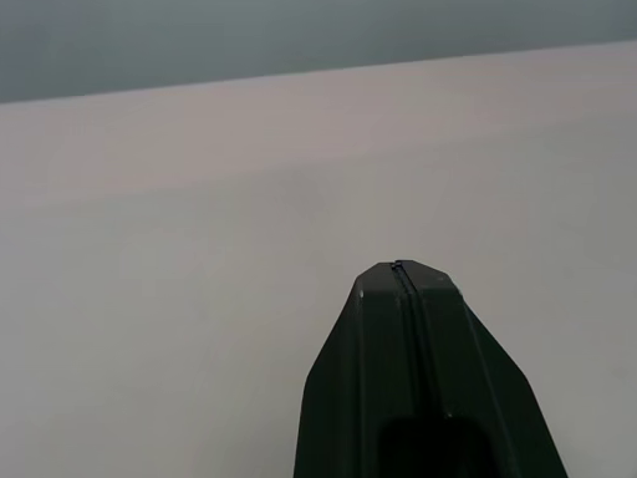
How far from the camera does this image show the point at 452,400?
59 millimetres

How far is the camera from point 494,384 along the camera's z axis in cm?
6.2

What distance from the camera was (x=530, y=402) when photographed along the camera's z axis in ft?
0.202

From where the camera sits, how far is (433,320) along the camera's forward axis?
6.9 centimetres

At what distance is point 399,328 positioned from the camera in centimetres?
6.7

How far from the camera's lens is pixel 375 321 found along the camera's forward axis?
68 millimetres

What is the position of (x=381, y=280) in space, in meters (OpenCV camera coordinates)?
(0.010, 0.007, 0.079)

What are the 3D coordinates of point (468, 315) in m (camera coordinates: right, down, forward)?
(0.022, 0.011, 0.071)

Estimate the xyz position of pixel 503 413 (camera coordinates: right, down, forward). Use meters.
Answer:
(0.023, 0.021, 0.059)

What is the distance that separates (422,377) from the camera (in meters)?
0.063

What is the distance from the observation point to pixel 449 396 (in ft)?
0.196

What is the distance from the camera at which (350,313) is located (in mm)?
73
